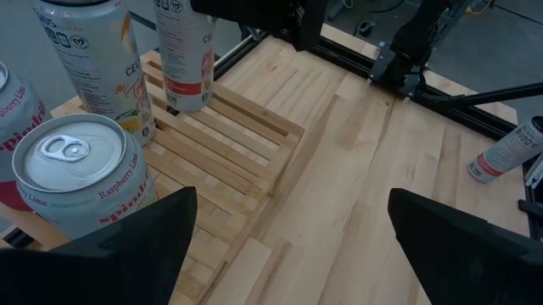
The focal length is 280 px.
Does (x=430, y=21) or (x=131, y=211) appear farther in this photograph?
(x=430, y=21)

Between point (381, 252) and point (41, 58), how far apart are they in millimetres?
2226

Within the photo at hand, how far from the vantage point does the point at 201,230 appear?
260 millimetres

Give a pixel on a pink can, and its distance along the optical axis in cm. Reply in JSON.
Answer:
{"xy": [81, 183], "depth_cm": 14.4}

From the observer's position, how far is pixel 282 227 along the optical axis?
17.95 inches

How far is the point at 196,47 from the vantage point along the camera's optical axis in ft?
0.884

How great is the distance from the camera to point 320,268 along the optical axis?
0.428 m

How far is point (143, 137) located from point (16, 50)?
217.0 centimetres

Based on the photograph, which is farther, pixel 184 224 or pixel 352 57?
pixel 352 57

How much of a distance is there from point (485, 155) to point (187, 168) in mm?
601

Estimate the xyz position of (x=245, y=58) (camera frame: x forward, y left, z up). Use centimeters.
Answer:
(70.2, 7.0, 24.9)

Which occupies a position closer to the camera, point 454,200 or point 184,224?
point 184,224

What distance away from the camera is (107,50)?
0.202 metres

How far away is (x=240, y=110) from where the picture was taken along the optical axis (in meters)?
0.363

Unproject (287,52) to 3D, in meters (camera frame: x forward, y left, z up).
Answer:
(0.747, -0.038, 0.279)

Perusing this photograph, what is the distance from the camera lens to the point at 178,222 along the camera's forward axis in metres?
0.088

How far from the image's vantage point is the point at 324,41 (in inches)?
31.04

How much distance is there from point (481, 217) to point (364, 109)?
12.97 inches

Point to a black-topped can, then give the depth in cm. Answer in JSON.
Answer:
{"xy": [187, 55], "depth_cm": 27.4}
